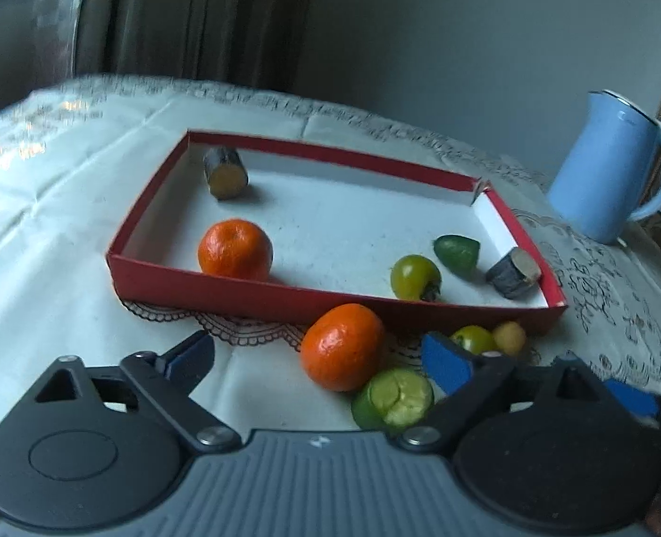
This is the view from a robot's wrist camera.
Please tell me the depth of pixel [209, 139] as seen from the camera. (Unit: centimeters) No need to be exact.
About 30 cm.
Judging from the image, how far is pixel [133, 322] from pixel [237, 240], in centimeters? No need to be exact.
It comes to 8 cm.
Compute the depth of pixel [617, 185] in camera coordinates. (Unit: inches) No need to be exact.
About 16 in.
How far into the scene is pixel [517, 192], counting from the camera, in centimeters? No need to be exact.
About 48 cm.
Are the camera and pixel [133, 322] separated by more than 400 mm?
No
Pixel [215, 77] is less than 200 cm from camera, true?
Yes
